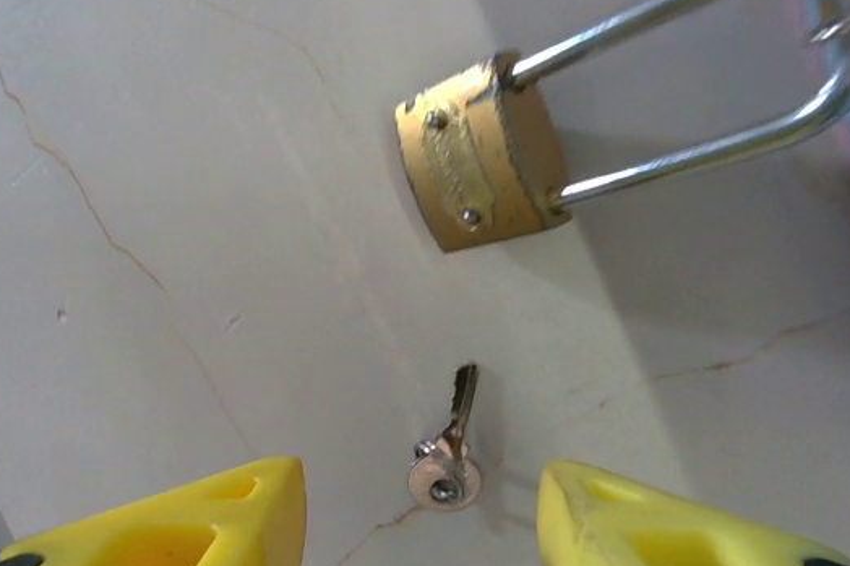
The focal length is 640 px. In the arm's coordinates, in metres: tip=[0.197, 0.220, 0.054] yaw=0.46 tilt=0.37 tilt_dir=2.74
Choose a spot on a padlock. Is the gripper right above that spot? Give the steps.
Padlock: pixel (480, 167)
Going straight down, the gripper lands at: (471, 384)
Offset right in the image ≈ 0.004 m
Offset up in the image ≈ 0.046 m
Image right, in the arm's axes = (cos(yaw), sin(yaw)) = (cos(0.46), sin(0.46)) = (0.896, 0.444)
Image up, in the arm's axes = (-sin(yaw), cos(yaw)) = (-0.444, 0.896)
Move = offset right × image right + offset up × image up = 0.004 × (0.896, 0.444) + 0.046 × (-0.444, 0.896) = (-0.017, 0.043) m
New position = tip + move = (0.197, 0.220) + (-0.017, 0.043) = (0.180, 0.263) m
Distance to move = √((-0.017)² + 0.043²) = 0.046 m
Lined up (within 0.02 m)? 0.046 ≥ 0.02, so no
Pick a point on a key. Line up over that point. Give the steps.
Key: pixel (450, 450)
Going straight down, the gripper lands at: (471, 384)
Offset right in the image ≈ -0.004 m
Offset up in the image ≈ -0.016 m
Image right, in the arm's axes = (cos(yaw), sin(yaw)) = (cos(0.46), sin(0.46)) = (0.896, 0.444)
Image up, in the arm's axes = (-sin(yaw), cos(yaw)) = (-0.444, 0.896)
Move = offset right × image right + offset up × image up = -0.004 × (0.896, 0.444) + (-0.016) × (-0.444, 0.896) = (0.004, -0.016) m
New position = tip + move = (0.197, 0.220) + (0.004, -0.016) = (0.201, 0.204) m
Distance to move = √(0.004² + (-0.016)²) = 0.016 m
Lined up before moving (within 0.02 m)? 0.016 < 0.02, so yes
